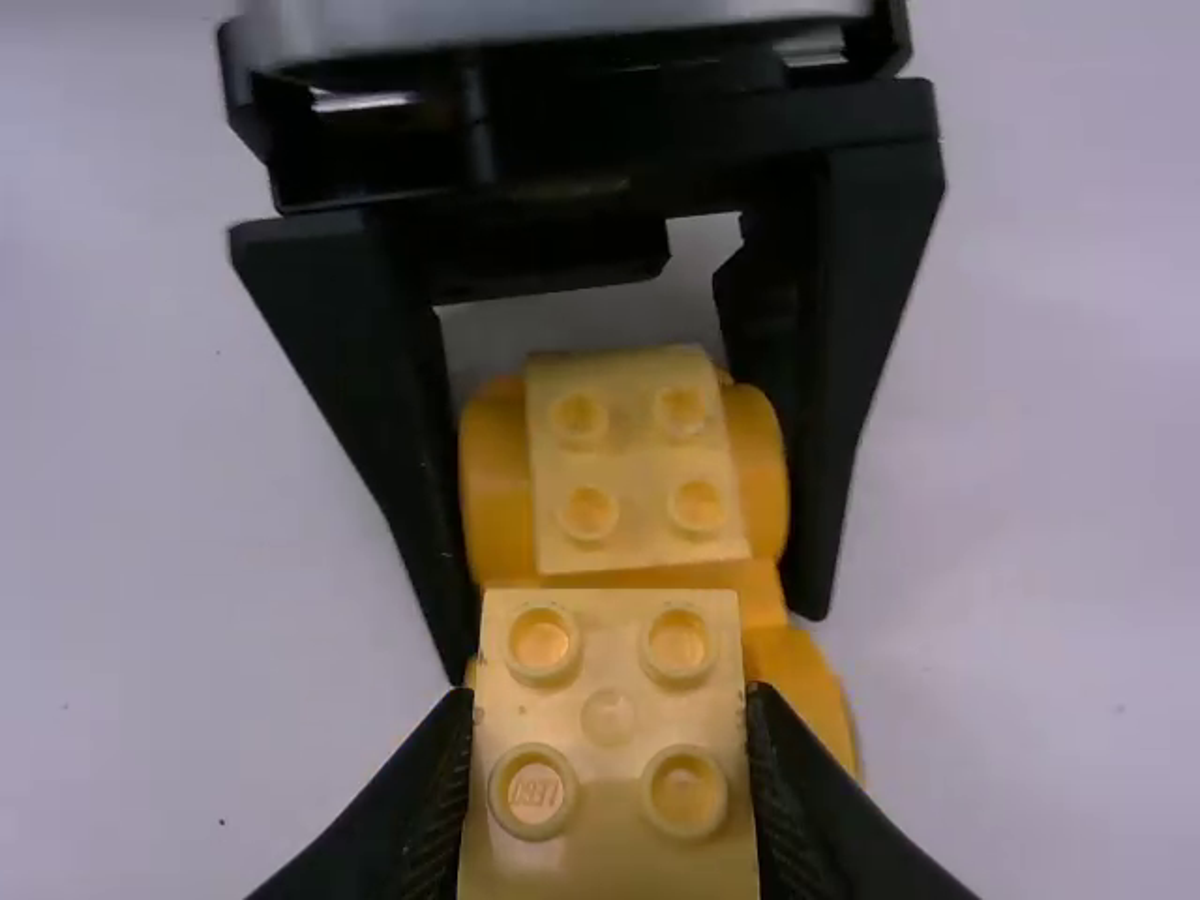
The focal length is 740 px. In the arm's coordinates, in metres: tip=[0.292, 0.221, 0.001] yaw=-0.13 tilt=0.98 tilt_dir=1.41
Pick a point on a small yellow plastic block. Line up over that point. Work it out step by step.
Small yellow plastic block: pixel (610, 779)
Spot straight below the gripper: (607, 728)
Gap right in the image: about 0.000 m
Gap up in the image: about -0.007 m
Image right, in the arm's axes = (cos(yaw), sin(yaw)) = (cos(-0.13), sin(-0.13)) = (0.992, -0.130)
Image up, in the arm's axes = (-sin(yaw), cos(yaw)) = (0.130, 0.992)
Move = gap right * image right + gap up * image up = 0.000 * (0.992, -0.130) + (-0.007) * (0.130, 0.992) = (-0.001, -0.007) m
Goal = tip + move = (0.292, 0.221) + (-0.001, -0.007) = (0.291, 0.214) m
Distance to move = sqrt((-0.001)^2 + (-0.007)^2) = 0.007 m
Lined up already (within 0.02 m)? 0.007 < 0.02, so yes
